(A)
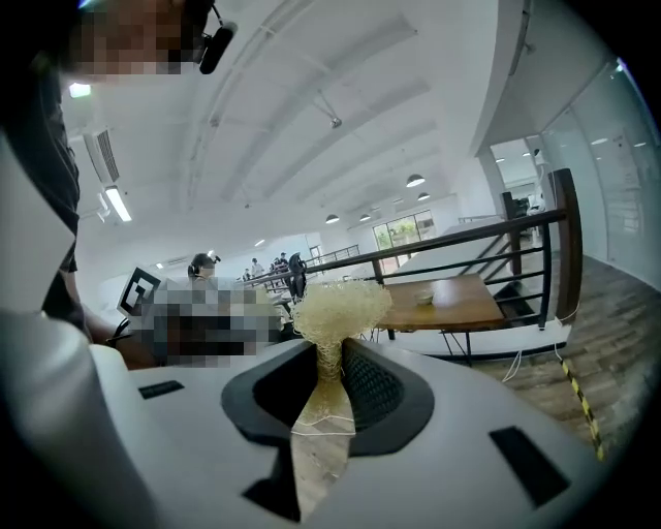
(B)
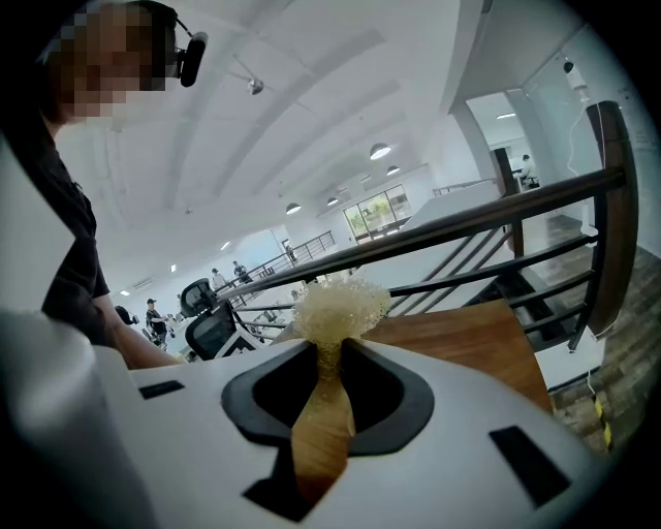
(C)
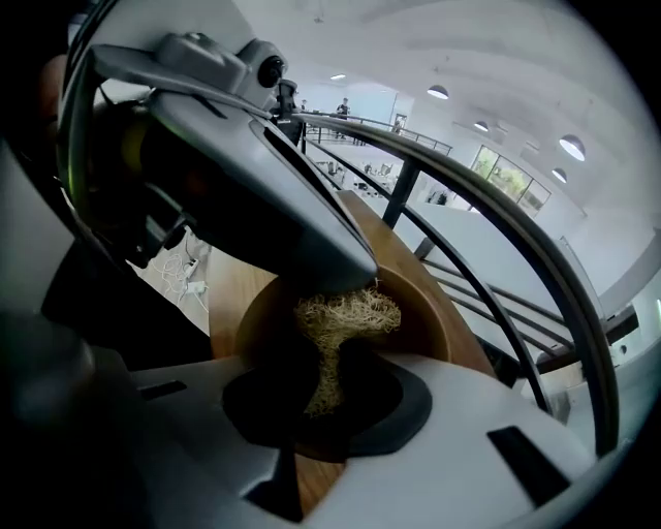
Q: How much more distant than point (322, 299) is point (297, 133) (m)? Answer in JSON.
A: {"result_m": 0.75}
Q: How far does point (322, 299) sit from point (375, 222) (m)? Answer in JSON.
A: {"result_m": 0.53}
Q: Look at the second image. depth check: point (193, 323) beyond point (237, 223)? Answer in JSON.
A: {"result": false}
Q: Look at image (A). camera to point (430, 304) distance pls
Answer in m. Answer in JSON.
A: {"result_m": 0.73}
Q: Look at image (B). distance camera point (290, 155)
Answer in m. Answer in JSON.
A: {"result_m": 3.78}
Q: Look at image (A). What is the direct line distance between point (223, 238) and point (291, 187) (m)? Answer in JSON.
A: {"result_m": 2.83}
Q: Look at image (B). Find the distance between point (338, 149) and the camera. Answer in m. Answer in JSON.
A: {"result_m": 4.20}
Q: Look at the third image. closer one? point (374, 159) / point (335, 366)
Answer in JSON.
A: {"result": "point (335, 366)"}
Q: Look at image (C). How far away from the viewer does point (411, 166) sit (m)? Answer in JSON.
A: {"result_m": 0.45}
